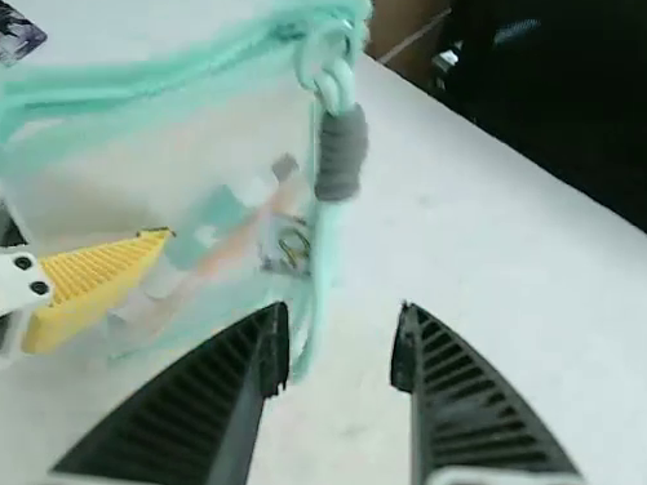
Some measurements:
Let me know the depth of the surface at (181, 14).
561 millimeters.
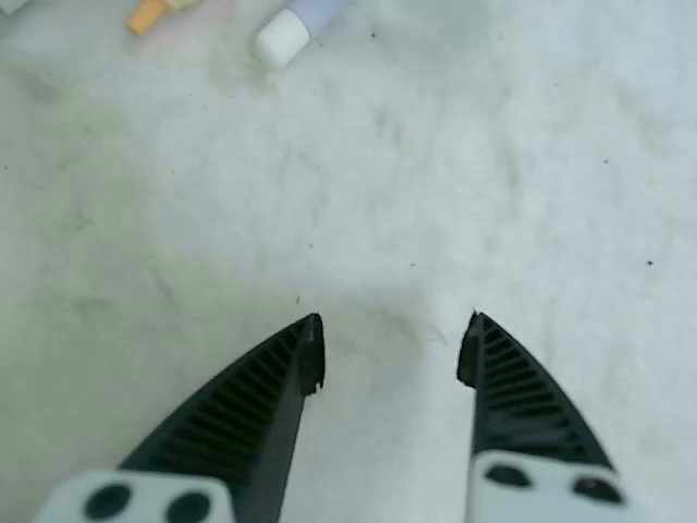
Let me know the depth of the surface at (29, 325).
151 millimeters.
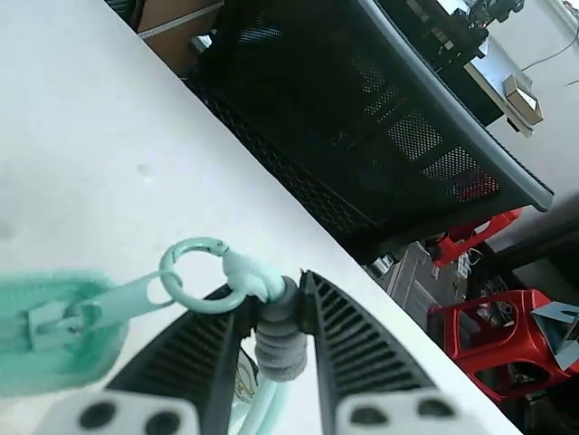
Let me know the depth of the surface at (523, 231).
2079 millimeters.
